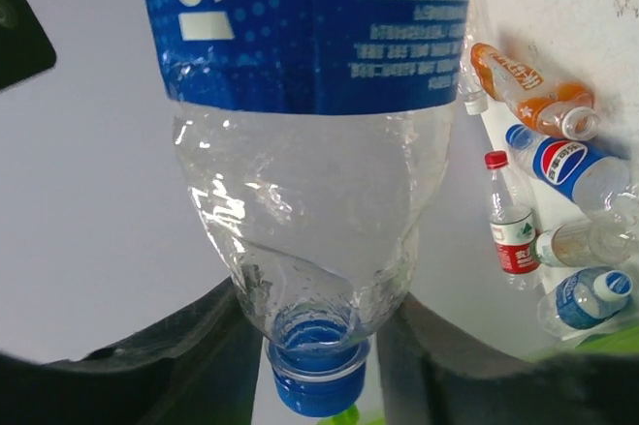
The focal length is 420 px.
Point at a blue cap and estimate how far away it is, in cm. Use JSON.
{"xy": [318, 379], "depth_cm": 11.0}
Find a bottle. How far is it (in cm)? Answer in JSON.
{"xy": [550, 102], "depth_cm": 41.0}
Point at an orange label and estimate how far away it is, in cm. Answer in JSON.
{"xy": [524, 74], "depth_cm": 44.8}
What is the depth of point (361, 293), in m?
0.095
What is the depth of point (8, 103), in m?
0.634
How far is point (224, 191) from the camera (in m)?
0.083
